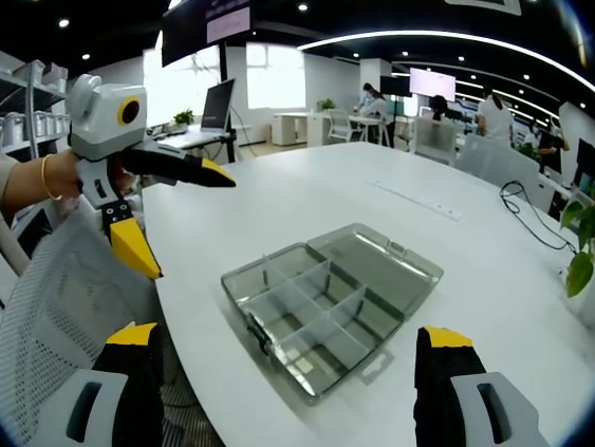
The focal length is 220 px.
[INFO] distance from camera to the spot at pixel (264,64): 4.15m.
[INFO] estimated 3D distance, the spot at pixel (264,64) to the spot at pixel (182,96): 2.00m.
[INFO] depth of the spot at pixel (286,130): 4.47m.
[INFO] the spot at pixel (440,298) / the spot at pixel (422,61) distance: 6.16m.
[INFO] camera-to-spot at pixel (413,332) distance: 0.21m.
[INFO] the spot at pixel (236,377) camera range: 0.17m.
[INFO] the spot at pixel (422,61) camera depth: 3.79m.
